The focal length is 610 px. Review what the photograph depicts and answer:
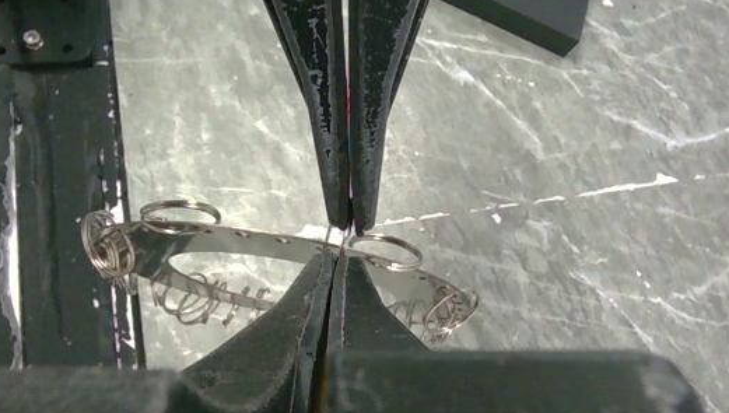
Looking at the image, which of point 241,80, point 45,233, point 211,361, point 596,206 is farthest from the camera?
point 596,206

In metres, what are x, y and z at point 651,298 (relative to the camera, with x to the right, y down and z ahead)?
(0.218, 0.070, 0.464)

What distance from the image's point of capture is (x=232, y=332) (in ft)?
1.248

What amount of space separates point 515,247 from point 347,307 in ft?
1.188

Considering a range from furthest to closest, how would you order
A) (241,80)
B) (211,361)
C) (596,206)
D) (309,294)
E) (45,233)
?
(596,206), (241,80), (45,233), (309,294), (211,361)

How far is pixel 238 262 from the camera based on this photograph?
1.295 feet

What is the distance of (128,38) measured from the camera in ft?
1.404

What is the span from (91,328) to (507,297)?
0.274m

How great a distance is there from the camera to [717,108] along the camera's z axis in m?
0.549

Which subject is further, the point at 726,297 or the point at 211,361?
the point at 726,297

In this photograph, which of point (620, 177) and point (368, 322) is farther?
point (620, 177)

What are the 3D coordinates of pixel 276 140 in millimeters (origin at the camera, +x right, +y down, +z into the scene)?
(-63, -47, 430)

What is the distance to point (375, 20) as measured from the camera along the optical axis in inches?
4.67

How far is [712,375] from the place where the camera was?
45.5 cm

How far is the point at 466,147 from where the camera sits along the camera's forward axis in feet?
1.530

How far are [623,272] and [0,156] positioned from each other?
0.442 m

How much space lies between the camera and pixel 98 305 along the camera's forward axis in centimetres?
36.4

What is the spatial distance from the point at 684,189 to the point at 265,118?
351 millimetres

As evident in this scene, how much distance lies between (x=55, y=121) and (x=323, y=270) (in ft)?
1.095

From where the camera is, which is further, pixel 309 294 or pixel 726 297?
pixel 726 297

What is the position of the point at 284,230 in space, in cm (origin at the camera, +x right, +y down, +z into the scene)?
(-5.4, 1.6, 41.0)

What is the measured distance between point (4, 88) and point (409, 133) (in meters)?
0.277

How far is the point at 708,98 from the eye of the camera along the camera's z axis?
55.0 centimetres
